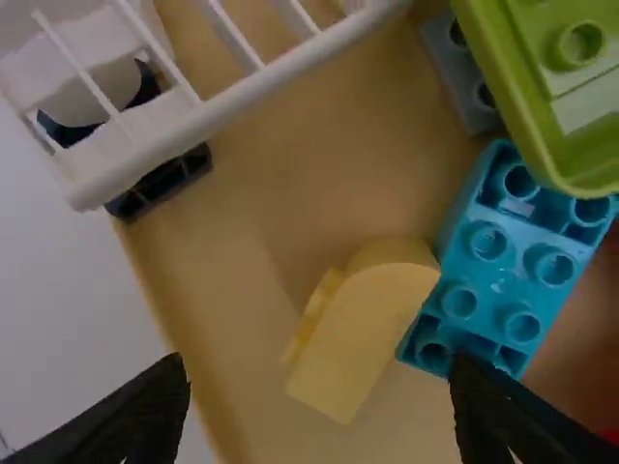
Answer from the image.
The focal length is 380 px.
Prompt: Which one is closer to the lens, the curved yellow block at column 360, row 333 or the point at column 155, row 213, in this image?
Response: That would be the curved yellow block at column 360, row 333.

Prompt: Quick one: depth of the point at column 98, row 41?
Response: 3.2 inches or so.

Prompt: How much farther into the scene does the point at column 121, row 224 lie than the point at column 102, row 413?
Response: The gap is 2.9 inches.

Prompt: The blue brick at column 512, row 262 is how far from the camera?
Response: That's 3.8 inches.

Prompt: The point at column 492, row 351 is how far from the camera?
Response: The depth is 4.1 inches.

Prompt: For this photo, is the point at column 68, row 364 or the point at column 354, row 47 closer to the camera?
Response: The point at column 354, row 47 is the nearer one.

